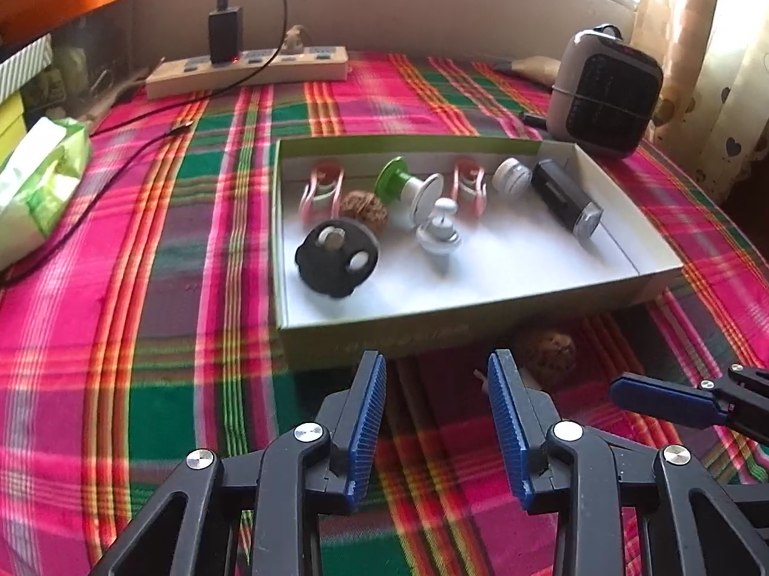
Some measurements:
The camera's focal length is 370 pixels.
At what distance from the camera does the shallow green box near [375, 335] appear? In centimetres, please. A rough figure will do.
14 centimetres.
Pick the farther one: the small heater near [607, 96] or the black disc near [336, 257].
The small heater.
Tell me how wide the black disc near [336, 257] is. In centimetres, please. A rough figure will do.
4 centimetres.
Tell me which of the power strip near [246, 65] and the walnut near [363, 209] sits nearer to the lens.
The walnut.
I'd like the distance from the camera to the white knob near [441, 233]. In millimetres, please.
207 millimetres.
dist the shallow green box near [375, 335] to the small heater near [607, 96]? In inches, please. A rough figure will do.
13 inches.
